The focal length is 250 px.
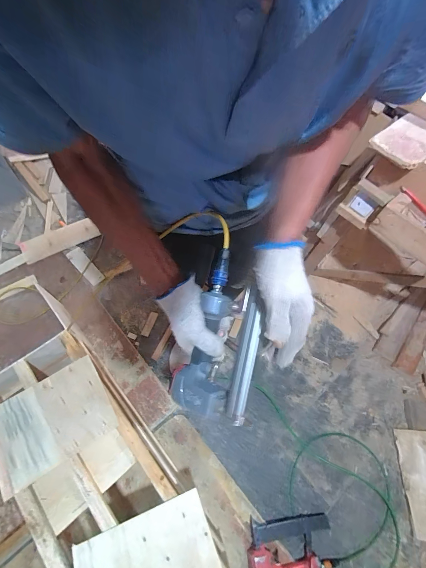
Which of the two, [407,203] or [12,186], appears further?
[12,186]

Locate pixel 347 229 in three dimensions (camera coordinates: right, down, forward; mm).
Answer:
(694, -278, 1351)

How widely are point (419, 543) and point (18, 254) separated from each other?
2110 mm

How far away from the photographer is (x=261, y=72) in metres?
0.197

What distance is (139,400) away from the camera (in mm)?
1033

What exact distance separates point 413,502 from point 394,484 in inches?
2.78

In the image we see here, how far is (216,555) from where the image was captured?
59.5 centimetres

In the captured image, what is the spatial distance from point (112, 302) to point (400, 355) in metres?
1.427

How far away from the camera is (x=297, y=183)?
359 millimetres

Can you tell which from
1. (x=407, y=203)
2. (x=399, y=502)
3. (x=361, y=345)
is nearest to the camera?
(x=407, y=203)

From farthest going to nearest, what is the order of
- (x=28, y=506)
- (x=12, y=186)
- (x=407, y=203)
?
(x=12, y=186) → (x=407, y=203) → (x=28, y=506)

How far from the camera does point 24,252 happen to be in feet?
4.352

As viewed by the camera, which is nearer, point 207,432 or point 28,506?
point 28,506

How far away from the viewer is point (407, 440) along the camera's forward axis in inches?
39.79

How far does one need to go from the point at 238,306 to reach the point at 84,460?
0.700 meters

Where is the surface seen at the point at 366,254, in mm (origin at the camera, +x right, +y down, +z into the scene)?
(784, -147, 1330)

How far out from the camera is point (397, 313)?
50.31 inches

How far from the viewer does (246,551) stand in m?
0.804

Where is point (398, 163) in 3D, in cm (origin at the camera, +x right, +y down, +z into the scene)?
(50.6, -32.7, 73.1)

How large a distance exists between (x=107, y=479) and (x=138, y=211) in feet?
2.494

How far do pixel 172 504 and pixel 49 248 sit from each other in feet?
4.289

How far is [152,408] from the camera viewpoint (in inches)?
40.49

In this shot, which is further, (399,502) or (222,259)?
(399,502)
